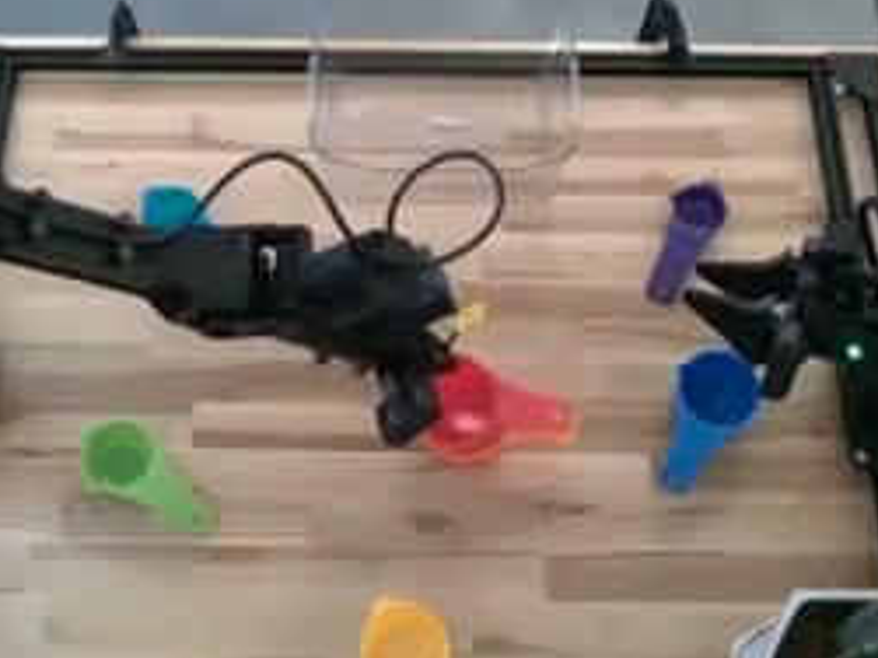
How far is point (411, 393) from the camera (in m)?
0.866
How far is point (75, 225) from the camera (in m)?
0.731
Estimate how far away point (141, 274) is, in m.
0.752
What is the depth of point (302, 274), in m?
0.811
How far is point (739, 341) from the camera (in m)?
0.882
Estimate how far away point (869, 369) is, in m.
0.863
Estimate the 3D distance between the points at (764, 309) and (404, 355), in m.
0.283
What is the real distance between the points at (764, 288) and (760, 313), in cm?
7.7
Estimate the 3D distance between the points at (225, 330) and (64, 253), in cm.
13.6
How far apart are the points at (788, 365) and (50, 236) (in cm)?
52.8
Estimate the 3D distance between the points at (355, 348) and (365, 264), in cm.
11.6
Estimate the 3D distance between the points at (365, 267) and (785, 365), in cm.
31.7
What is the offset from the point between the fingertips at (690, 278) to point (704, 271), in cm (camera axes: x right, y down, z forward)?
1.6, -0.5, 1.7
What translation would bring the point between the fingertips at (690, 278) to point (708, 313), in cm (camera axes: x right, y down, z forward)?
0.6, 2.7, -2.9
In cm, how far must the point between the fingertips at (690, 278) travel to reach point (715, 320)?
4.6
